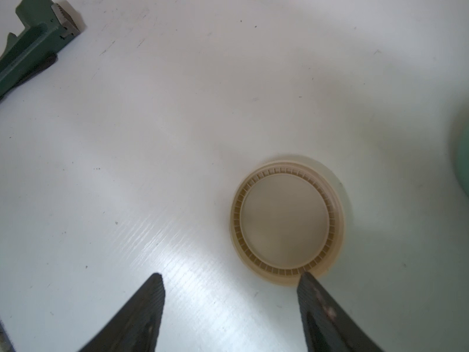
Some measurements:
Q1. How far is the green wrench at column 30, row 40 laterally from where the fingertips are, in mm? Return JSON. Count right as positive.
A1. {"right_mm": -219}

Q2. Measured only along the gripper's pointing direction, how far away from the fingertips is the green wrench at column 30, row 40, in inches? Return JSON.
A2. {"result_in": 7.4}

